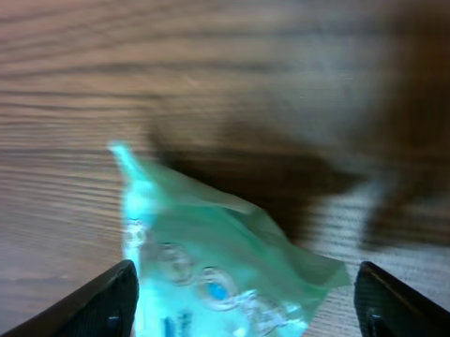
Input: Determine how far the end effector tips are from the snack bag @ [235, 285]. Answer in millimeters.
Output: 5 mm
